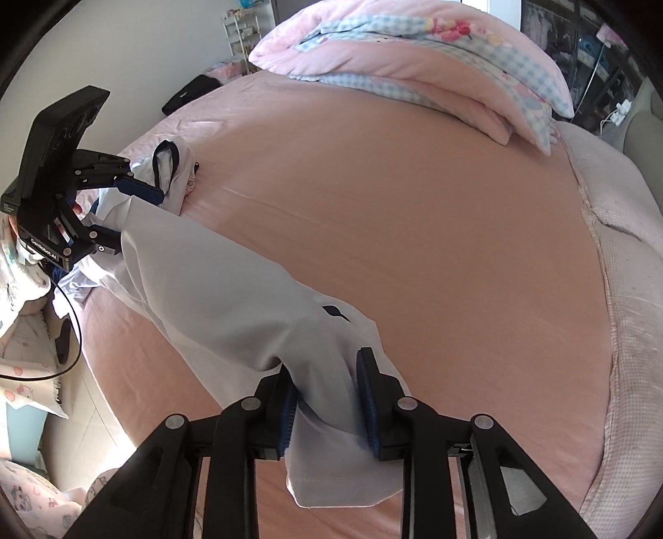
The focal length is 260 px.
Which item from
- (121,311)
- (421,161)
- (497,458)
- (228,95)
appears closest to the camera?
(497,458)

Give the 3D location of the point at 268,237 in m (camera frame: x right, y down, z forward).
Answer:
(-0.079, -0.065, 0.312)

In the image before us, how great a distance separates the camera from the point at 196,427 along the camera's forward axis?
6.4cm

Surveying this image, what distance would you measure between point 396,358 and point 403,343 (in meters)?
0.02

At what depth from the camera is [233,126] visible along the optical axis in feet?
1.79

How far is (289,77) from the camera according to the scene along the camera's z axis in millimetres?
783

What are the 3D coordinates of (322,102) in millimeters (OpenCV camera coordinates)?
(-24, -508, 564)

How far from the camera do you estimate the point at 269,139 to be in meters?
0.46

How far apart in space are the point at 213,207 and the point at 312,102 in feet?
1.52

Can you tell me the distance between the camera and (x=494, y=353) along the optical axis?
20.8 cm

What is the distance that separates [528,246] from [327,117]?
0.49m

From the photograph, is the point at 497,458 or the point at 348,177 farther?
the point at 348,177

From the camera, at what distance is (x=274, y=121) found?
1.706 feet

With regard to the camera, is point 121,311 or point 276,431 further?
point 121,311

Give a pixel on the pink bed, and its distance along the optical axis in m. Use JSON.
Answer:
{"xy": [414, 228], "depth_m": 0.298}

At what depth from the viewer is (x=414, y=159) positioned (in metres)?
0.38

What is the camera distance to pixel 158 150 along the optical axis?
1.078 feet

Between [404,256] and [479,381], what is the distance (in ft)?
0.51
